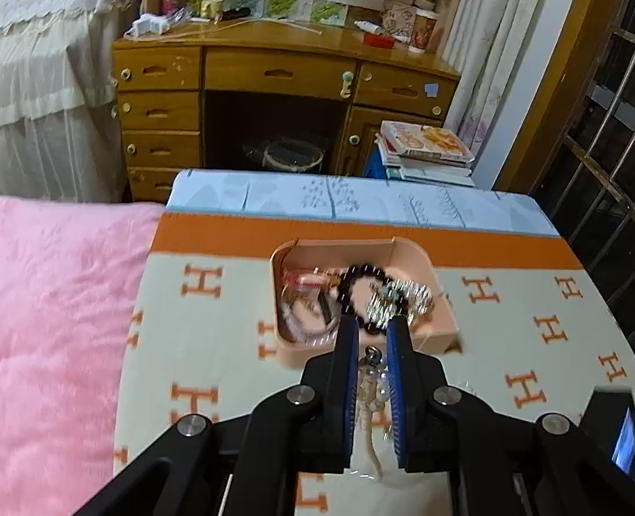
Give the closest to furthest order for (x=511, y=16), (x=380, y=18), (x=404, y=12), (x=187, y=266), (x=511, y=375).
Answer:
(x=511, y=375) < (x=187, y=266) < (x=511, y=16) < (x=404, y=12) < (x=380, y=18)

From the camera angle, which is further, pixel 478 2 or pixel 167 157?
pixel 167 157

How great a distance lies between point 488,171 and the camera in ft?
3.636

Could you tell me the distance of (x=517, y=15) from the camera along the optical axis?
29.82 inches

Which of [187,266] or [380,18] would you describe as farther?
[380,18]

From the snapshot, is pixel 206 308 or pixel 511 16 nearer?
pixel 206 308

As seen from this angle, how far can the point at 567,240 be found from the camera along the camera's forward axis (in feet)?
2.699

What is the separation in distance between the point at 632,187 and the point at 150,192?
5.289 ft

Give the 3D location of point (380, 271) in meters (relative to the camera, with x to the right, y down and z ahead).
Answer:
(0.074, 0.016, 0.409)

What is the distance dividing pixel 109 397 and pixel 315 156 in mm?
1200

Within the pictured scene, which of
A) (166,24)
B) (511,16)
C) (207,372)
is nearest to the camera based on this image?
(207,372)

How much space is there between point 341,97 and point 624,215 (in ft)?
2.992

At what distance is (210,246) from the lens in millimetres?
424

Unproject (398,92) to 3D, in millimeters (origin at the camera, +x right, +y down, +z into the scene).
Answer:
(252, -542, 1038)

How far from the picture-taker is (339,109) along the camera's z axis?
1.255 meters

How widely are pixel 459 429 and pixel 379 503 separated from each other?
0.251 meters

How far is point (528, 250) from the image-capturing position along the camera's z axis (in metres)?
0.493

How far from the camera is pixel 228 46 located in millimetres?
916

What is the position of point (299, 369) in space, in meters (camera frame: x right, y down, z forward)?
(-0.020, 0.108, 0.330)

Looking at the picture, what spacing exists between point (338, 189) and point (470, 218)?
0.221 metres

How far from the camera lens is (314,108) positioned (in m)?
1.323

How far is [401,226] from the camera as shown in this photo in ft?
1.620

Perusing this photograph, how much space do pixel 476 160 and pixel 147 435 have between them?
4.219 feet
